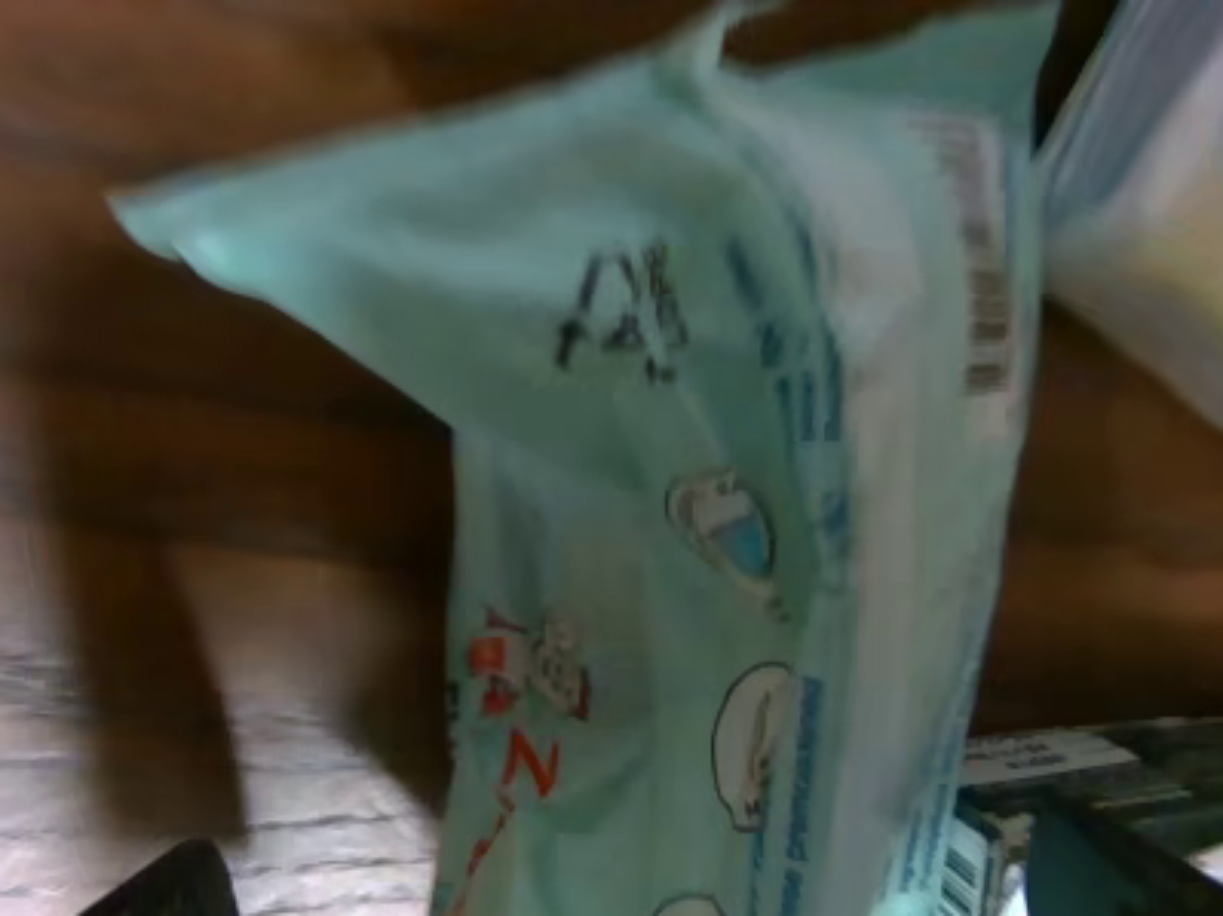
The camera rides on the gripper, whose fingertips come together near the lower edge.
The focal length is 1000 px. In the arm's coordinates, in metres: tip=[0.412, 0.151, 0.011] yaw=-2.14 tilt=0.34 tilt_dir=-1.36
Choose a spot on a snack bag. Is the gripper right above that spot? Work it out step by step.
Snack bag: pixel (678, 261)
Spot straight below the gripper: (563, 825)
Gap right in the picture ≈ 0.004 m
Gap up in the picture ≈ 0.059 m
Picture right, in the arm's axes = (cos(yaw), sin(yaw)) = (cos(-2.14), sin(-2.14)) = (-0.539, -0.842)
Picture up, in the arm's axes = (-sin(yaw), cos(yaw)) = (0.842, -0.539)
Move = gap right * picture right + gap up * picture up = 0.004 * (-0.539, -0.842) + 0.059 * (0.842, -0.539) = (0.048, -0.035) m
New position = tip + move = (0.412, 0.151) + (0.048, -0.035) = (0.460, 0.116) m
Distance to move = sqrt(0.048^2 + (-0.035)^2) = 0.059 m
Lined up (within 0.02 m)? 0.059 >= 0.02, so no
